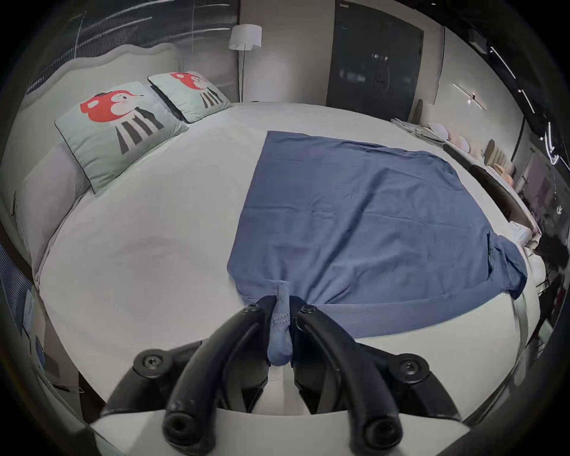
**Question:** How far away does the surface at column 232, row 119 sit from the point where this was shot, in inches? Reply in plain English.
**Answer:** From the lens, the surface at column 232, row 119 is about 22.4 in away.

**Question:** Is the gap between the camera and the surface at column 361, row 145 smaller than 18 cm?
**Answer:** No.

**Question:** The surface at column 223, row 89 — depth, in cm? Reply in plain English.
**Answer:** In this image, the depth of the surface at column 223, row 89 is roughly 158.8 cm.

